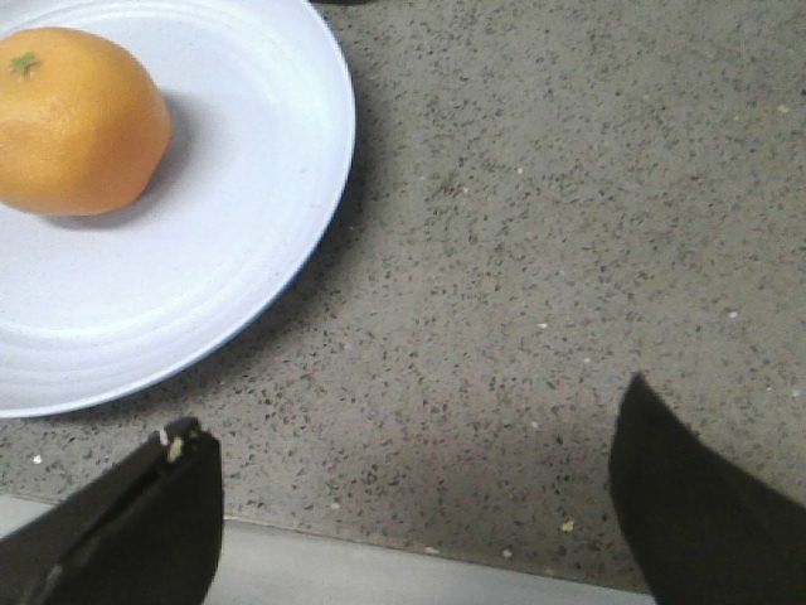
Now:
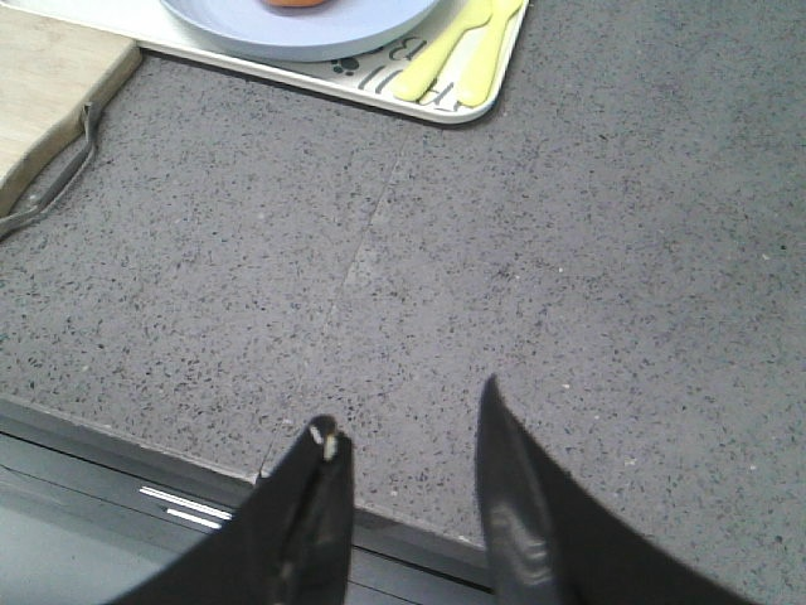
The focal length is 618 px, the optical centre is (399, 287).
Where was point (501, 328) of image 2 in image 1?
[452, 262]
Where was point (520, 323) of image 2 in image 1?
[475, 251]
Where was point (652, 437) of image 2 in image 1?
[662, 375]
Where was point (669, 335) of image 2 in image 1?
[669, 235]
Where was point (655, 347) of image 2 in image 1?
[653, 253]
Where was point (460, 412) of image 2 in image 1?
[410, 383]
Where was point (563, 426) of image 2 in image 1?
[545, 380]
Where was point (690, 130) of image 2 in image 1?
out of view
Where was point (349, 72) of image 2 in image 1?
out of view
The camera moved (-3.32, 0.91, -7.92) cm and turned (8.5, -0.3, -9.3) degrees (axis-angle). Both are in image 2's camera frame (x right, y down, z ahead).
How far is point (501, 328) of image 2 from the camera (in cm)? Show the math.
In image 1: (452, 262)
Lens distortion: small
Corrected for the turn = (452, 262) rotated by (-8.5, 0.3, 9.3) degrees = (451, 363)
Parallax in x = 451 - 501 = -50 px
Pixels from centre = 451 - 399 = 52 px
Depth = (focal length * move right - pixels from centre * move ahead) / parallax = (618 * (-3.32) - 52 * (-7.92)) / (-50) = (-2051.76 - (-411.84)) / (-50) = -1639.92 / (-50) = 32.8 cm
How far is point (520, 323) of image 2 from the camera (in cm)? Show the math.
In image 1: (475, 251)
Lens distortion: small
Corrected for the turn = (475, 251) rotated by (-8.5, 0.3, 9.3) degrees = (476, 356)
Parallax in x = 476 - 520 = -44 px
Pixels from centre = 476 - 399 = 77 px
Depth = (focal length * move right - pixels from centre * move ahead) / parallax = (618 * (-3.32) - 77 * (-7.92)) / (-44) = (-2051.76 - (-609.84)) / (-44) = -1441.92 / (-44) = 32.8 cm
